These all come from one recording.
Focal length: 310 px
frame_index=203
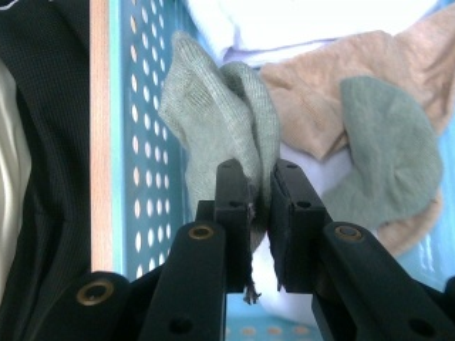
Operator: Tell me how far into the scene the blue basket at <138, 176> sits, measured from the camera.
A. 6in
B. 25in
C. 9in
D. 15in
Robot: A. 6in
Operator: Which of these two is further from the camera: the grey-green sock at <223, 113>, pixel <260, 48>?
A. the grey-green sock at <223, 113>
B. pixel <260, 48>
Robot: B. pixel <260, 48>
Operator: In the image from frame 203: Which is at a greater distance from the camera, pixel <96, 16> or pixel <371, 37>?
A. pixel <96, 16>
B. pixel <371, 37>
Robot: A. pixel <96, 16>
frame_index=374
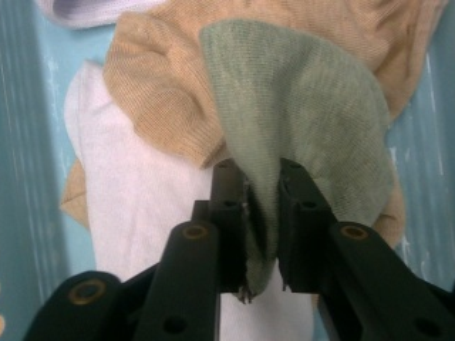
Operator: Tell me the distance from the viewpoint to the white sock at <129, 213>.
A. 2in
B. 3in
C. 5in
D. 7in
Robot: C. 5in
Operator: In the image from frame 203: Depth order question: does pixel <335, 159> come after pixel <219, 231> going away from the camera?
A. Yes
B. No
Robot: A. Yes
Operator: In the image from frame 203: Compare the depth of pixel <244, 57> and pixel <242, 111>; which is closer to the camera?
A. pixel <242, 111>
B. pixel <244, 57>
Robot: A. pixel <242, 111>
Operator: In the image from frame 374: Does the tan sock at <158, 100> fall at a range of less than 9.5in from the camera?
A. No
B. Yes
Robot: B. Yes
